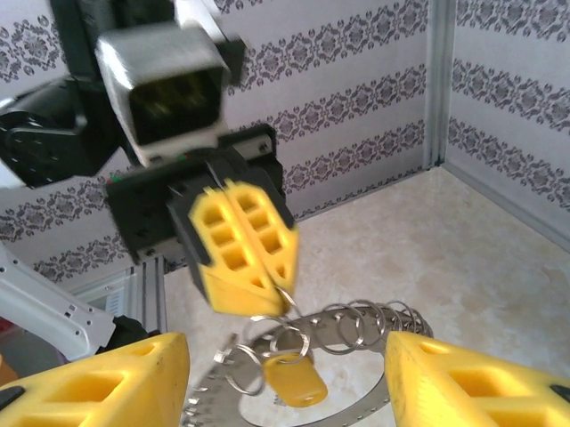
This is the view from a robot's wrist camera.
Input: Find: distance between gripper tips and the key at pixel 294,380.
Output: 71 millimeters
